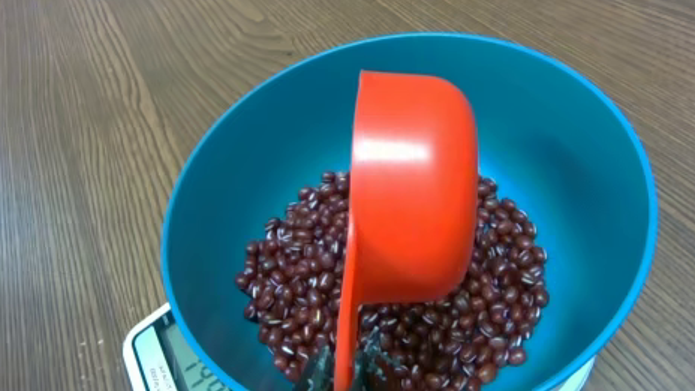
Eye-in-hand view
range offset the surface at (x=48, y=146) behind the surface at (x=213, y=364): 25.6 cm.
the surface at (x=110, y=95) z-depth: 42.5 cm.
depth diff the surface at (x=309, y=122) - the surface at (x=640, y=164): 8.4 cm.
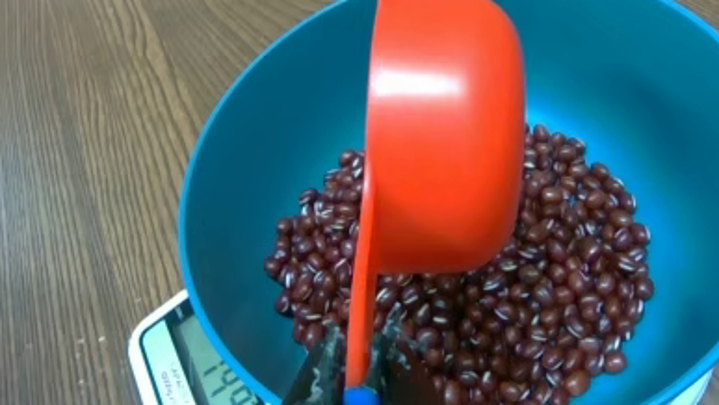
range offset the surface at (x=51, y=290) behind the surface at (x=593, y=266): 11.4 cm.
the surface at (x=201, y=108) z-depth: 36.2 cm.
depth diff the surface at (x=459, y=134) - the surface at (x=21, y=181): -26.1 cm.
